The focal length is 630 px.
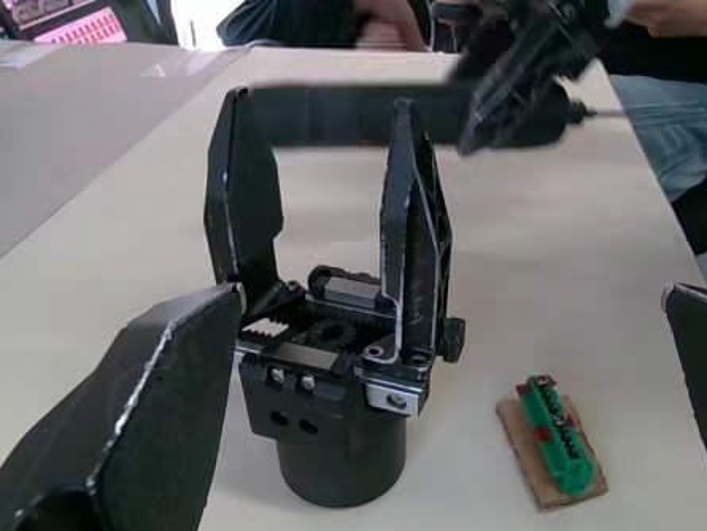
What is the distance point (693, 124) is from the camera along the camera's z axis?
88.8 centimetres

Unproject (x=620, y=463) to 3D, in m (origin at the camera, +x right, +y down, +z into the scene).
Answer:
(0.100, 0.074, 0.228)

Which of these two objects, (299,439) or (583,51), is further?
(583,51)

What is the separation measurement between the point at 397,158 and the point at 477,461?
13.1 cm

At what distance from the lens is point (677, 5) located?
0.77m

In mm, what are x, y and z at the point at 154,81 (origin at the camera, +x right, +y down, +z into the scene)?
(-200, -186, 655)

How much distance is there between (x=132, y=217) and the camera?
414 mm

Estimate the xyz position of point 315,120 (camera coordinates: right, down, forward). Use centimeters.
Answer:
(-1.1, -4.2, 18.3)

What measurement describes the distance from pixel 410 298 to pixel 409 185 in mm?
35

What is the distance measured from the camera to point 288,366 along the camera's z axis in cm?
18.7

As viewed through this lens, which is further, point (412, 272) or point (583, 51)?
point (583, 51)

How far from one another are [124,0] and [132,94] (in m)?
0.60

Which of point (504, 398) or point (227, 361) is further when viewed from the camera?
point (504, 398)

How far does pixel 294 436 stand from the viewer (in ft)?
0.65

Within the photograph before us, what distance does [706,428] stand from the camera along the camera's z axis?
0.09 meters

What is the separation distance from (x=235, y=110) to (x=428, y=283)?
0.233ft

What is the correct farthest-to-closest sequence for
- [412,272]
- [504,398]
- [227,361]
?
[504,398], [412,272], [227,361]

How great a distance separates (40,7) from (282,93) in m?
0.96

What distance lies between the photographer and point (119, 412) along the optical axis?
6.7cm

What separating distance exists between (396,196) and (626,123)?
0.41m

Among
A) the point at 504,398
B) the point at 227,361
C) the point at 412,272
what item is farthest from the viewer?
the point at 504,398

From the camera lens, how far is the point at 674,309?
9.2 cm

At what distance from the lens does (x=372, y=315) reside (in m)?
0.21
